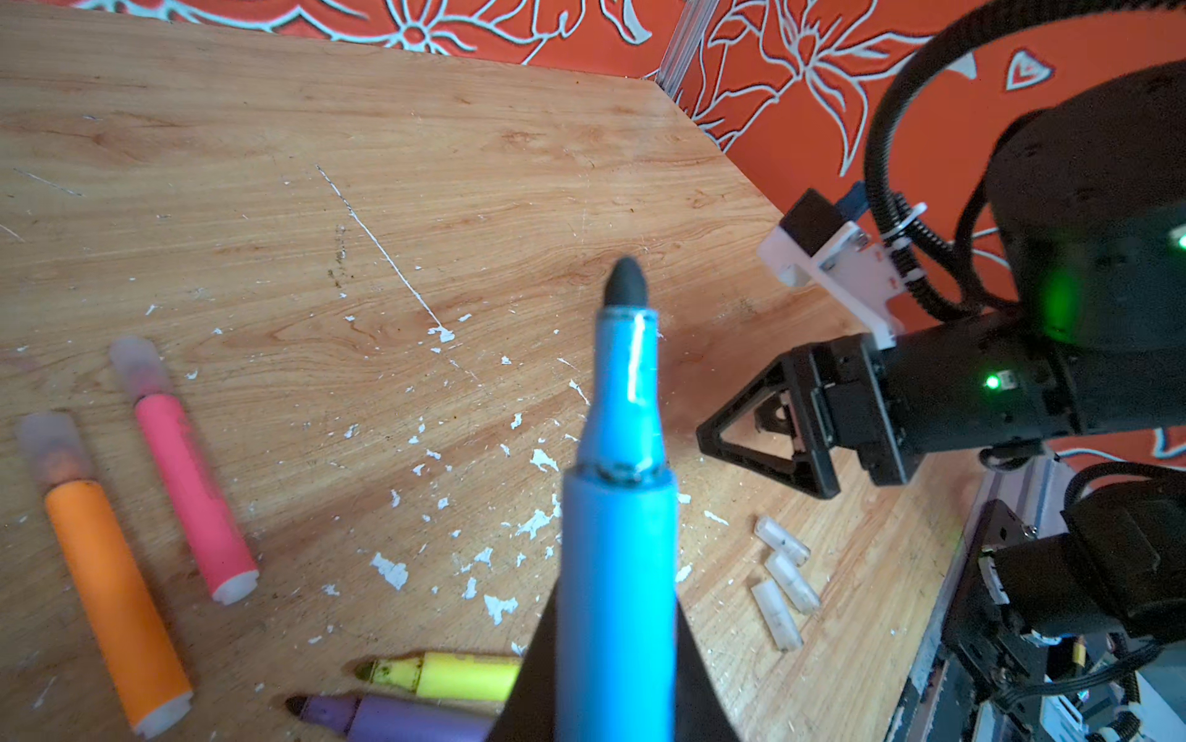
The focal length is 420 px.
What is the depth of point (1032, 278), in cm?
13.9
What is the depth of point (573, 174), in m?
0.47
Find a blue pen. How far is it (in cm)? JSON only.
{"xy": [627, 480], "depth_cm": 4.8}
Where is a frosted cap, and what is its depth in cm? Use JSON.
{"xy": [138, 364], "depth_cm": 19.9}
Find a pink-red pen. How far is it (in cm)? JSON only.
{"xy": [228, 567], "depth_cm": 17.3}
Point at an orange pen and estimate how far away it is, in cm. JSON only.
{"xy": [138, 650], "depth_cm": 15.3}
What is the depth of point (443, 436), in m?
0.25
